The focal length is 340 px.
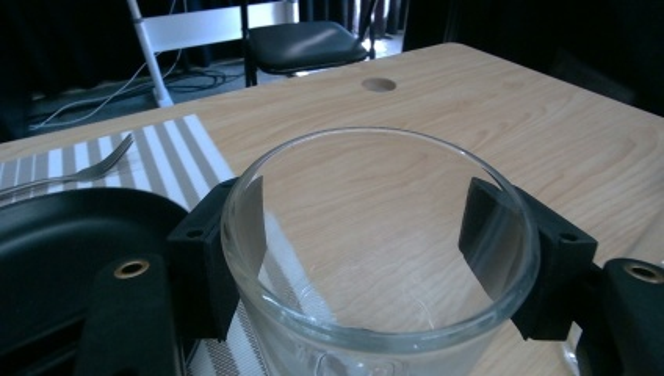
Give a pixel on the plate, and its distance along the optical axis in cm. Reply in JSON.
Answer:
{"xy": [55, 253], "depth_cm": 23.6}

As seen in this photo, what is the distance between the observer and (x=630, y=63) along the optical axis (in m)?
1.001

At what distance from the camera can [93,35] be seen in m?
1.503

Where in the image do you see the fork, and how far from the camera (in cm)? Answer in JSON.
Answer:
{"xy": [91, 173], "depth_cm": 31.4}

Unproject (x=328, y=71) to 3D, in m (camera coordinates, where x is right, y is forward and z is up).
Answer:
(-0.006, 0.512, 0.176)

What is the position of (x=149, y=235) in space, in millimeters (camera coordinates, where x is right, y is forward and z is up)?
(-132, 245, -34)

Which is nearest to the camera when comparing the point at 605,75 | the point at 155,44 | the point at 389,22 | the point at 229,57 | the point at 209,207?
the point at 209,207

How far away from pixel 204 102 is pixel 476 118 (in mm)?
338

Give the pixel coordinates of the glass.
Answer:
[376, 259]

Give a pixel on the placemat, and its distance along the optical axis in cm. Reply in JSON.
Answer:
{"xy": [168, 157], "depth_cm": 34.0}

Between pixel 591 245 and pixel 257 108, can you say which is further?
pixel 257 108

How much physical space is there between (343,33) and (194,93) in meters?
0.868

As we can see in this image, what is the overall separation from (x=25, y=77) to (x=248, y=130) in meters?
1.757

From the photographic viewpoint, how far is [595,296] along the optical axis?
0.219ft

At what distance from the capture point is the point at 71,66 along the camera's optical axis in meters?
1.565

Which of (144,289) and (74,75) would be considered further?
(74,75)

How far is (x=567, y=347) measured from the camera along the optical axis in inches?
7.79

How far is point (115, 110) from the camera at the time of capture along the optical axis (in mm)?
1523

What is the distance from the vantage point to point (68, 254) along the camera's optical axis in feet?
0.771

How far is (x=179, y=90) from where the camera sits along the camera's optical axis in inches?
65.67

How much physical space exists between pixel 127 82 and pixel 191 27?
44.0 cm
